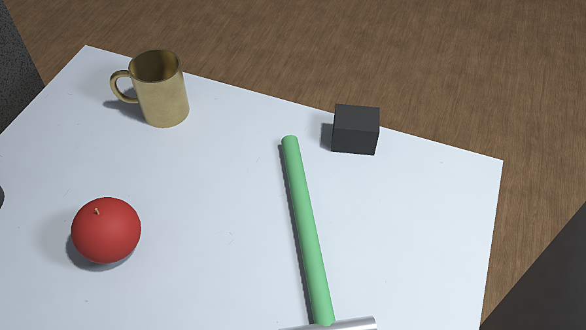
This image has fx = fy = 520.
The mug at (155, 96) has a depth from the camera of 73.6 centimeters.
Seen from the camera, the point at (169, 35) lies at a depth of 194.5 centimeters.
Between the box at (356, 129) and the point at (189, 20), the one that lies farther from the camera is the point at (189, 20).
The camera's distance to the point at (326, 321) comes out to 58.4 centimeters.
